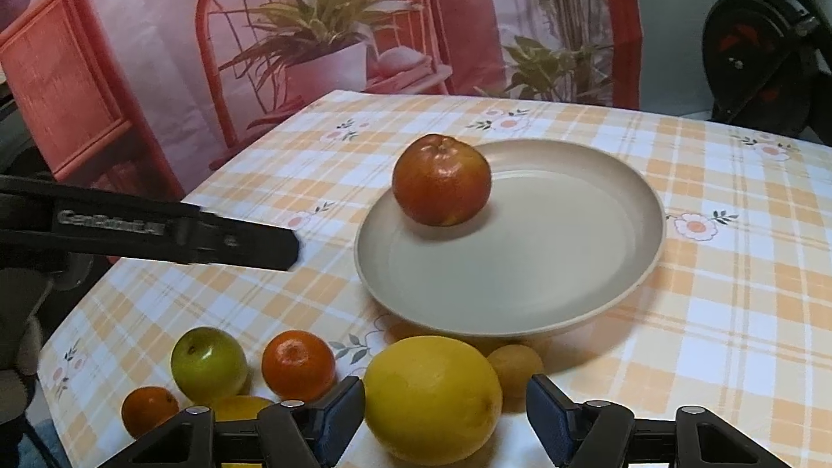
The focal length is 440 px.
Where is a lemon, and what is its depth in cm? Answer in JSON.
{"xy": [433, 398], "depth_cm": 13.3}
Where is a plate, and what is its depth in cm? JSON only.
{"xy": [566, 236], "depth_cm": 27.1}
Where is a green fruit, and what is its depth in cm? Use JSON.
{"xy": [208, 359], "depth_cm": 21.4}
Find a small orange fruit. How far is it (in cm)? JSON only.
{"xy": [298, 364], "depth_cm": 20.9}
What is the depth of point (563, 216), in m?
0.285
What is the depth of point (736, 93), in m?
1.028
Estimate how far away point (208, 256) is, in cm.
13.8
